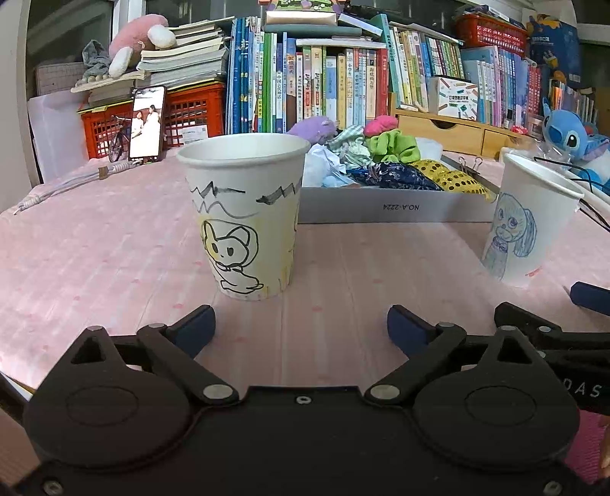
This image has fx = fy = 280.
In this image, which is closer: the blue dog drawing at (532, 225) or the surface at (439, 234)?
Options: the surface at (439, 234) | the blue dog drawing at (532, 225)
the blue dog drawing at (532, 225)
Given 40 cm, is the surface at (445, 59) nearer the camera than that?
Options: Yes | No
No
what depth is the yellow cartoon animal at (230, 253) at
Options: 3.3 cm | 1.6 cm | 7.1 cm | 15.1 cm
15.1 cm
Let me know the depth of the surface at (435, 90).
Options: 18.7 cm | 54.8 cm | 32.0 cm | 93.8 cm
54.8 cm
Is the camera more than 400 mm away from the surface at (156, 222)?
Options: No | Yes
No
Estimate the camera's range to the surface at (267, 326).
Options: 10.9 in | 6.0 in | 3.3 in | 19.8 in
6.0 in
